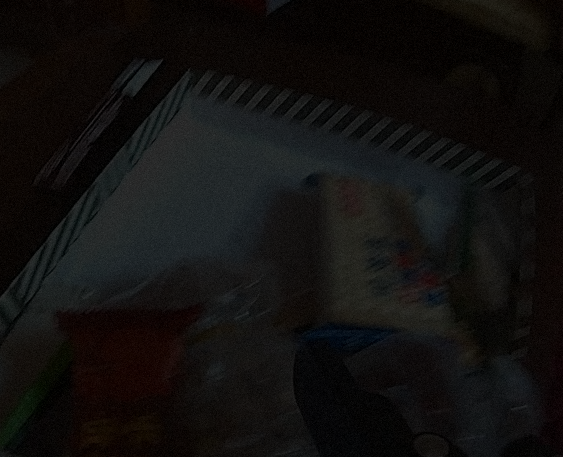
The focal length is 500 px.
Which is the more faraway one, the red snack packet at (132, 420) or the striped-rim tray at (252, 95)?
the striped-rim tray
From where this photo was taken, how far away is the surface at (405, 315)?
around 20.4cm
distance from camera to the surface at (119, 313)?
around 15.6cm
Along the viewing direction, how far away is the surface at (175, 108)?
around 30.2cm
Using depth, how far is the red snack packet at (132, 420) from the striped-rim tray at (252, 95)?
around 22.4cm
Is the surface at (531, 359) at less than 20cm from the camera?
no
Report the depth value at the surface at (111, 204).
around 26.7cm
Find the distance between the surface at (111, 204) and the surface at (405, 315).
around 16.8cm
